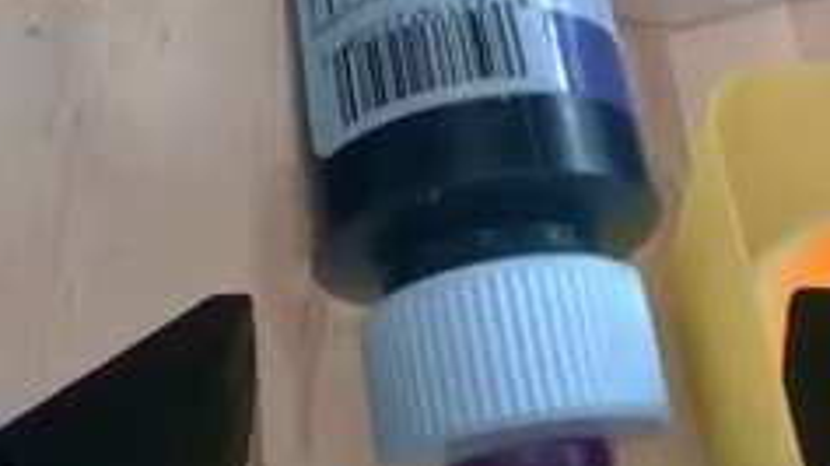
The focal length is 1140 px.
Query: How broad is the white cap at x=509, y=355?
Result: 1.5 cm
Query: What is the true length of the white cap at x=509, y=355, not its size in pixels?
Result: 2.5 cm
